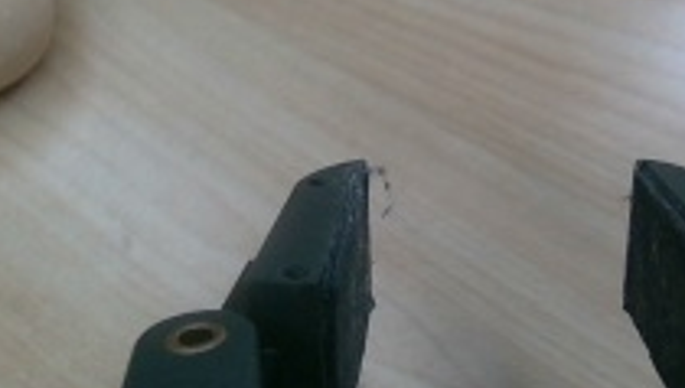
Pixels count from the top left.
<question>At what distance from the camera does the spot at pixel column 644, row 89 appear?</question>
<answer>0.165 m</answer>
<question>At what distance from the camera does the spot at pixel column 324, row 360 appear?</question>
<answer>0.073 m</answer>
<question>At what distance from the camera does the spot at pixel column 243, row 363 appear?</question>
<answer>0.065 m</answer>
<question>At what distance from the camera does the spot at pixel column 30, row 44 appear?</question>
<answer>0.152 m</answer>
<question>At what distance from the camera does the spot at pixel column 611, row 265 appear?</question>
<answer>0.140 m</answer>
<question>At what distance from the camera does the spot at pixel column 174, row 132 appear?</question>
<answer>0.155 m</answer>
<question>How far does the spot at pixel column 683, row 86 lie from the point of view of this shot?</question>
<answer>0.166 m</answer>
